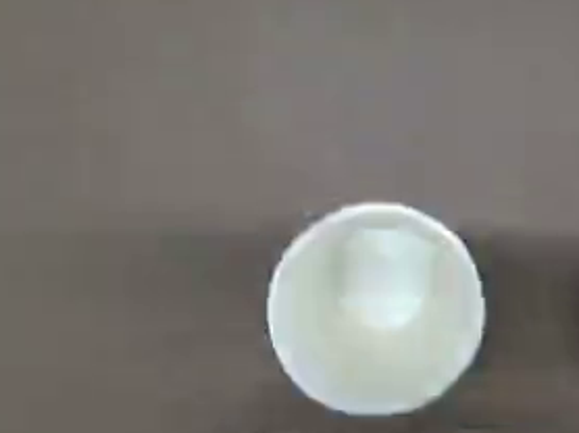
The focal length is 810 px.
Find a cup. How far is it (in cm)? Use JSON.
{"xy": [375, 296], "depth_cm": 39.9}
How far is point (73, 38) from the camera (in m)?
0.390
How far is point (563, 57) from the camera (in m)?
0.389
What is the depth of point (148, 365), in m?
0.405
